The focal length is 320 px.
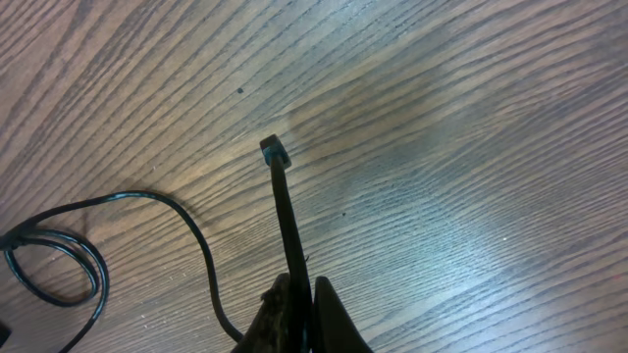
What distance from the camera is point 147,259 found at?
24.8 centimetres

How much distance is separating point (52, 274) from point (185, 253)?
130 millimetres

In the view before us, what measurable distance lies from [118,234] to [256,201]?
0.12 meters

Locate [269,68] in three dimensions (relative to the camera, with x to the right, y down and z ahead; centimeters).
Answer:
(-2.5, -6.4, 18.9)

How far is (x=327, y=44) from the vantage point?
18.1 centimetres

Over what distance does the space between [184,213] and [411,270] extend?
0.541 ft

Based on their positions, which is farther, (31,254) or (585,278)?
(31,254)

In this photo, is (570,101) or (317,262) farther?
(317,262)

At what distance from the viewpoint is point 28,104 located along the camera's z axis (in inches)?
8.65

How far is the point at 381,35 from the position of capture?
0.576 ft

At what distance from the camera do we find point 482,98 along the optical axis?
0.586ft

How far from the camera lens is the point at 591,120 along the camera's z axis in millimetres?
174

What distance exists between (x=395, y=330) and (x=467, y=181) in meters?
0.12

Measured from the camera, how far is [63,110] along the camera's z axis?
21.7 cm

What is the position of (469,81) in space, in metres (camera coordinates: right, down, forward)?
(0.089, -0.052, 0.177)

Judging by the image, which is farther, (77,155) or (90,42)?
(77,155)

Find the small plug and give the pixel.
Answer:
(273,150)

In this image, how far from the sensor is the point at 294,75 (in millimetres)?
189
